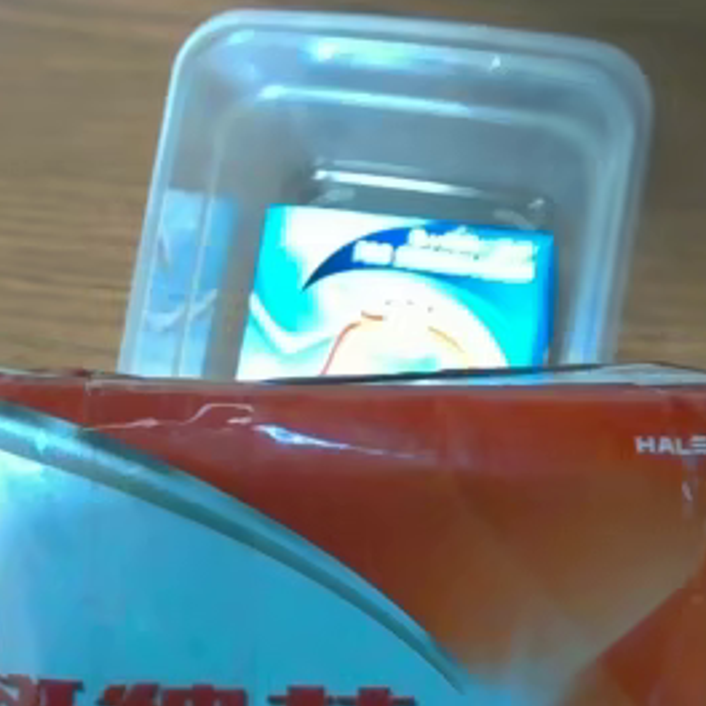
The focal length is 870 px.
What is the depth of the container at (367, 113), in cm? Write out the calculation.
Actual size ~ 13.3 cm
Edges: (150, 189), (635, 218)
Size in the image = sqrt((635 - 150)**2 + (218 - 189)**2) = 486 px
Depth = focal length * actual size / size in the image = 870 * 13.3 / 486 = 23.8 cm
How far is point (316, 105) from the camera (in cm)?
25.7
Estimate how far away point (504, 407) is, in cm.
6.6
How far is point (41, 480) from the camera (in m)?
0.067
